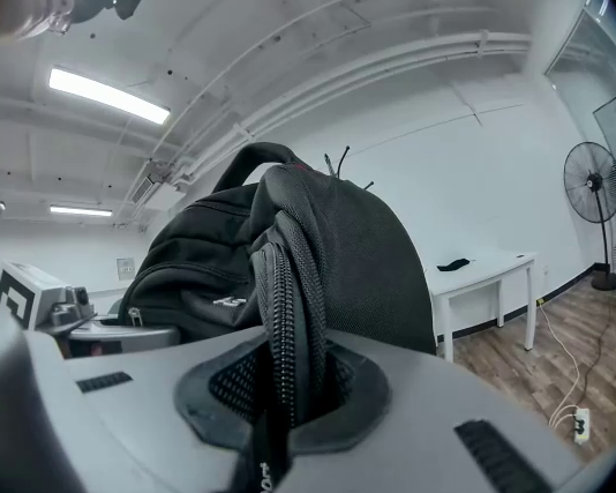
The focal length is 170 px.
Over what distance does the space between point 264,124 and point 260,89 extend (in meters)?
0.78

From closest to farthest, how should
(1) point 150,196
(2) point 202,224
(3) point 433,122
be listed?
(2) point 202,224 < (3) point 433,122 < (1) point 150,196

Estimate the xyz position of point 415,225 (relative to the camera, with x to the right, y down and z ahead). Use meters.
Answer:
(1.027, -0.192, 1.530)

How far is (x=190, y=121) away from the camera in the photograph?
6.193 feet

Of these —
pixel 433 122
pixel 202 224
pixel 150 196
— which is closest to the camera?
pixel 202 224

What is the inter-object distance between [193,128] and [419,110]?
300.8cm

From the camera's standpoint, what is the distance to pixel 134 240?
341.1 cm

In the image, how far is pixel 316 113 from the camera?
189.6cm

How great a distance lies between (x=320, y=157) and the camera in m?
1.89

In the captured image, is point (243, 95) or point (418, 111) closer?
point (418, 111)

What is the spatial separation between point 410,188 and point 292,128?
1624mm

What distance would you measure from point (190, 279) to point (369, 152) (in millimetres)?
1998

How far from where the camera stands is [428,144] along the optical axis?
143.6cm

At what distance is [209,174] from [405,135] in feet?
9.73

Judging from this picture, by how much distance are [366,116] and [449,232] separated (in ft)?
4.96

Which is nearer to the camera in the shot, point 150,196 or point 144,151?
point 144,151

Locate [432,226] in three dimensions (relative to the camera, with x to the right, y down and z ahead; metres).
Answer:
(1.169, -0.178, 1.470)

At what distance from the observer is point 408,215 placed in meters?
1.55

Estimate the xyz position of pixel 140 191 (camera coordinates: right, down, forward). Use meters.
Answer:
(-2.878, -0.957, 2.149)

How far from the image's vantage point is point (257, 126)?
1.70 metres

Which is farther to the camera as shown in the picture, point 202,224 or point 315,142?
point 315,142

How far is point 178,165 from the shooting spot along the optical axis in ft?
6.88

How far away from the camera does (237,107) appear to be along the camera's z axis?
193.7cm
